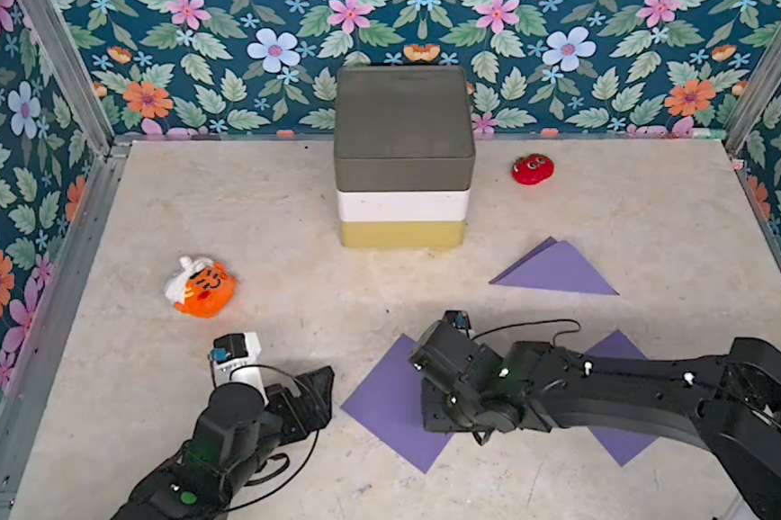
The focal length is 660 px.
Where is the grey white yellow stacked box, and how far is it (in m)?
(406, 135), 1.189 m
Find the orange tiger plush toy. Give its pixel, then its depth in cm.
(201, 288), 96.4 cm
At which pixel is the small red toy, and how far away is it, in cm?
(531, 171), 113.9 cm
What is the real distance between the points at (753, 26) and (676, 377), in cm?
79.3
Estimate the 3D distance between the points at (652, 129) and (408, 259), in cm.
56.6
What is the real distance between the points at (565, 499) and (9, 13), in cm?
104.0
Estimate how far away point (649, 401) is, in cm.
52.7
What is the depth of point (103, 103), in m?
1.213
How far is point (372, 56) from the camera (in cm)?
113.6
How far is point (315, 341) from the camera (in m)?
0.972
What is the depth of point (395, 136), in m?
1.212
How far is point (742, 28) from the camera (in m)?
1.084
